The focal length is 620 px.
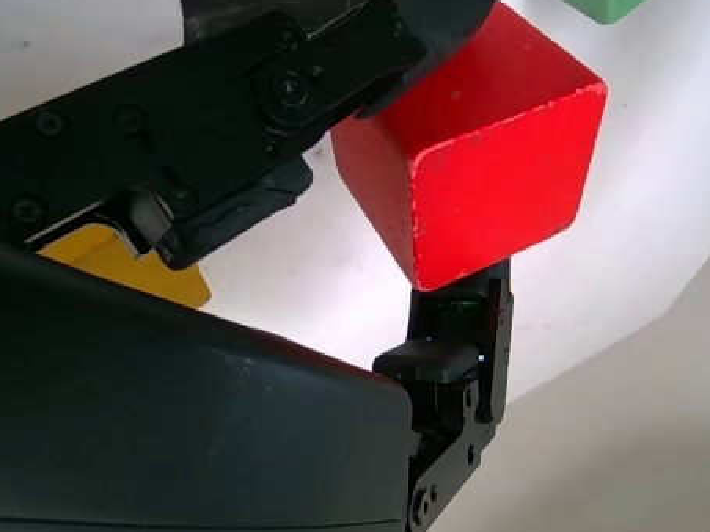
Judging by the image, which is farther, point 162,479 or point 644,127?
point 644,127

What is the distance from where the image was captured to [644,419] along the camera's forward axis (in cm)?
101.8

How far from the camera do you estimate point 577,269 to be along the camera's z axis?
1.858 ft

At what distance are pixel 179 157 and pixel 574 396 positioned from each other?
1053 millimetres

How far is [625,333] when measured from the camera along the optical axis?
899 mm

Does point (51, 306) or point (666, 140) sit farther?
point (666, 140)

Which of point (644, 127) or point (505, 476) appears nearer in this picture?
point (644, 127)

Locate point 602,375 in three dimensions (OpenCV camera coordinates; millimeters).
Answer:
(422, 187, 1056)

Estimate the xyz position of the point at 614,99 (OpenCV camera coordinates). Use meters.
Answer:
(0.160, -0.102, 0.370)

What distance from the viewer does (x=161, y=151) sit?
79 millimetres

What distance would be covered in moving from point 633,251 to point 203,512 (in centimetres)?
64.0

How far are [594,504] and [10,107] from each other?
979 mm

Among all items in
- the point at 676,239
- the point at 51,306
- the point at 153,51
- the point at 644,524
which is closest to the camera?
the point at 51,306

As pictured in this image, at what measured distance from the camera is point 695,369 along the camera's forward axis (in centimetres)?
106.2

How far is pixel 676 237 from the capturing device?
0.678 meters

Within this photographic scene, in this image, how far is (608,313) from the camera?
75.4cm

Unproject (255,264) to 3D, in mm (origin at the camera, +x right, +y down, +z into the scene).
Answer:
(-48, -1, 297)

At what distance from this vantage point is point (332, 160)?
0.893 ft

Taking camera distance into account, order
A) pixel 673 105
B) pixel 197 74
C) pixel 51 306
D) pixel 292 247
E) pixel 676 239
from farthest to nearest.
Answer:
pixel 676 239
pixel 673 105
pixel 292 247
pixel 197 74
pixel 51 306

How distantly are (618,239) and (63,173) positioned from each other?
56.8cm

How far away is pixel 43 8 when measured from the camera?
0.165 m

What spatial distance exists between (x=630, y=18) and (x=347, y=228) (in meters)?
0.188

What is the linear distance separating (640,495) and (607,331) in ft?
1.016
